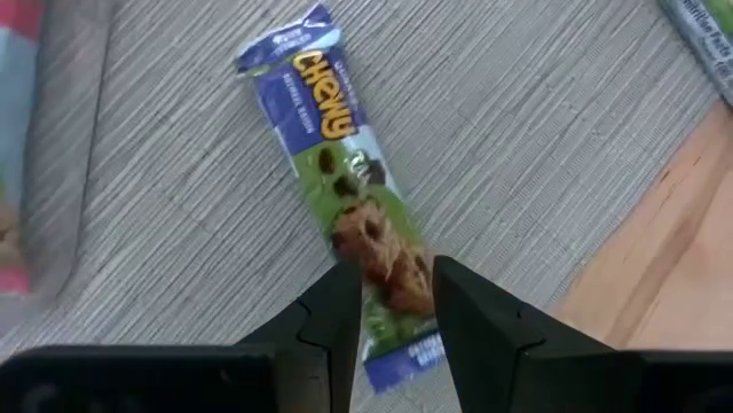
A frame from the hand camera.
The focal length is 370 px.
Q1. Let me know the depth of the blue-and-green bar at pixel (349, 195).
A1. 136 mm

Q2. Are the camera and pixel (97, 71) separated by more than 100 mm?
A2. yes

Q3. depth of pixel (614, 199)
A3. 160 mm

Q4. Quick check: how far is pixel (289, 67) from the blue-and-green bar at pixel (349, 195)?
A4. 52 mm

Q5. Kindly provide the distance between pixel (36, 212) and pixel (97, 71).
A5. 58 mm

